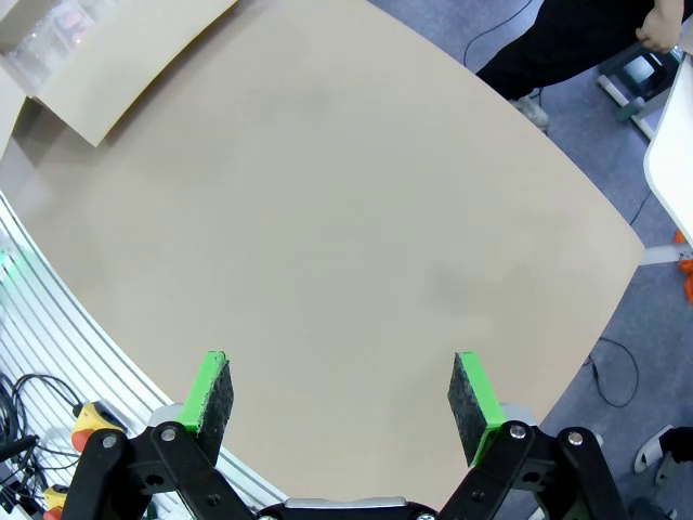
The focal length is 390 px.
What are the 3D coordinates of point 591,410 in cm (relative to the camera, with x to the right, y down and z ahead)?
(102.7, 59.8, 134.1)

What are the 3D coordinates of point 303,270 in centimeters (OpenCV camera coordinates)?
(-5.2, 0.3, 46.4)

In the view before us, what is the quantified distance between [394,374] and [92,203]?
468 mm

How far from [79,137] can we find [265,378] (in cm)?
45.0

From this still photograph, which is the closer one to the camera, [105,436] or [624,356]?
[105,436]

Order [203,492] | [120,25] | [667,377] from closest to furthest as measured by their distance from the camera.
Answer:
[203,492], [120,25], [667,377]

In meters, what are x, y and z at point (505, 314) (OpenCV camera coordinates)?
(0.201, 0.060, 0.469)

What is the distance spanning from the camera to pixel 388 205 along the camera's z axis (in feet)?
1.552

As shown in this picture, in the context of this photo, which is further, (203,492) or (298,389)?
(298,389)

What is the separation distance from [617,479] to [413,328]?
5.638 feet

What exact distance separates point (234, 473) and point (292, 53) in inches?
26.16

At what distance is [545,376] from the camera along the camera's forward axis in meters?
0.465

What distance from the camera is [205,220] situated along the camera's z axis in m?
0.458

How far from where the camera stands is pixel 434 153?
1.575ft

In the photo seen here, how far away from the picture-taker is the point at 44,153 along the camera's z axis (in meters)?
0.464

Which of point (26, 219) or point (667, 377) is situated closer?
point (26, 219)

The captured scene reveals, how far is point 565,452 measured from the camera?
8.6cm

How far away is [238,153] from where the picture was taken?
0.465 metres

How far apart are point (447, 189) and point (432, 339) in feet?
0.620

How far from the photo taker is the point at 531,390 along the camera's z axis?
0.463 m

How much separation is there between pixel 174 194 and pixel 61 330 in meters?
0.397

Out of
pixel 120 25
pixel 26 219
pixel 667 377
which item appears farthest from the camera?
pixel 667 377

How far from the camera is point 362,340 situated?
0.461 meters
